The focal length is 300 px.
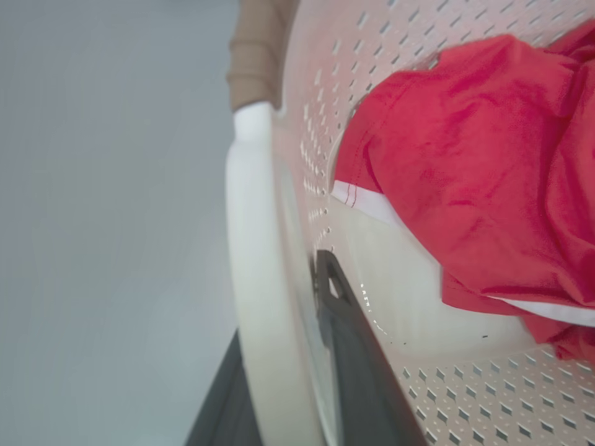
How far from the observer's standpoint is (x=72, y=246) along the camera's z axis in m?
0.201

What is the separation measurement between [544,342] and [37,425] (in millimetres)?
358

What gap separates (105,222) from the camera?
0.200m

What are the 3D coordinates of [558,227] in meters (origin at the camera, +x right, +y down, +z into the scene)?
(0.144, 0.002, 0.158)

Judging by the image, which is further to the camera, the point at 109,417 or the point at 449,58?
the point at 109,417

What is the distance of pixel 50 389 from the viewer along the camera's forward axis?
0.210 metres

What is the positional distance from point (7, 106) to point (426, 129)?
25.6 centimetres

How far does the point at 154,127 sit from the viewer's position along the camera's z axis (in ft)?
0.638

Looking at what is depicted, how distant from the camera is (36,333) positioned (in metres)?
0.206

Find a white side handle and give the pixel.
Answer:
[259,247]

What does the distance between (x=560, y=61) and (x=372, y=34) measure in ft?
0.358

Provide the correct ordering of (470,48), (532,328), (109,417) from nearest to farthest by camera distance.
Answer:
(470,48) → (532,328) → (109,417)

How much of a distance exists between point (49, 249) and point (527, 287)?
297 mm

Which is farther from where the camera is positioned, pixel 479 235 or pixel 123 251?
pixel 123 251

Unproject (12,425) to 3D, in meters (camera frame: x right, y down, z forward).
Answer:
(-0.207, 0.147, 0.211)

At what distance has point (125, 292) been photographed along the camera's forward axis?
0.204 metres

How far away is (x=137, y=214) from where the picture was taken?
0.200 m

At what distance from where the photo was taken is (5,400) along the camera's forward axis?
8.25 inches
